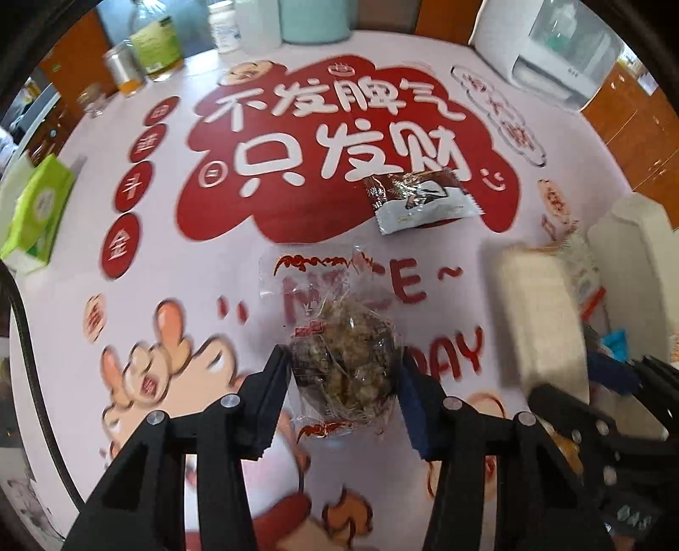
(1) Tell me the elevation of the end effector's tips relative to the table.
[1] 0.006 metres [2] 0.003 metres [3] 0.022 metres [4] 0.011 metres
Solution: [3]
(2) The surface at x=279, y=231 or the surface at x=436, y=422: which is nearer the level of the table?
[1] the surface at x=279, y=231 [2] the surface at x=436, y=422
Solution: [1]
